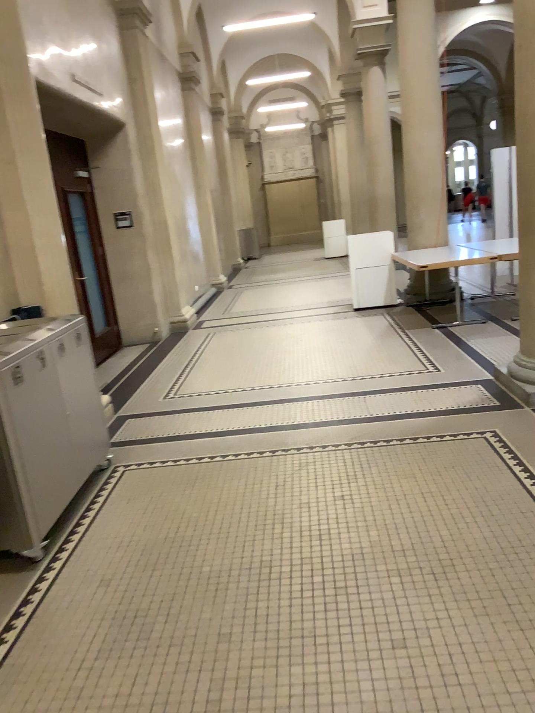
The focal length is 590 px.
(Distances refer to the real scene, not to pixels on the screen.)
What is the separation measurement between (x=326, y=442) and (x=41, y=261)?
2304 millimetres

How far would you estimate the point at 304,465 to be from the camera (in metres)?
3.54

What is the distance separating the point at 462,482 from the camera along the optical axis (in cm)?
307

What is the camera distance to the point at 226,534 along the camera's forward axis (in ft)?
9.41

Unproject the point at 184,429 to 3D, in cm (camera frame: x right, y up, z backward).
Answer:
(-60, -59, -436)

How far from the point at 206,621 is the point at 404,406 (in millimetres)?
2408

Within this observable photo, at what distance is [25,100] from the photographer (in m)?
3.98

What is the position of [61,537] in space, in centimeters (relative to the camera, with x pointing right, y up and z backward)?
(-104, -96, -301)

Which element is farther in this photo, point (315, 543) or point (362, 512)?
point (362, 512)

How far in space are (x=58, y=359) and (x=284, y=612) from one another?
1808mm

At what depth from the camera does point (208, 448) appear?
395 centimetres

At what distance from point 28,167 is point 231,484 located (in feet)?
8.23

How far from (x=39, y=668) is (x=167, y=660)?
47 cm

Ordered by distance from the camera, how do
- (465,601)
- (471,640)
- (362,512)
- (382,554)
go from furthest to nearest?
(362,512)
(382,554)
(465,601)
(471,640)

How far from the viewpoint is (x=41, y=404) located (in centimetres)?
295

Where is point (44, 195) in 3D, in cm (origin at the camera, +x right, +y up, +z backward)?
(-152, 105, -408)

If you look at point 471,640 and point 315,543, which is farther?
point 315,543

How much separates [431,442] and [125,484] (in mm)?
1866

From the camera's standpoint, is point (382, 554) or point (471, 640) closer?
point (471, 640)

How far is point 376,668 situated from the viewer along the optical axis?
76.5 inches

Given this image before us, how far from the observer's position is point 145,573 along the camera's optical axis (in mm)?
2633

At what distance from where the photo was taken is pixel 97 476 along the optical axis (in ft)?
12.1

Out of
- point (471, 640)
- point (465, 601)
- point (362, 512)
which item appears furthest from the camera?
point (362, 512)
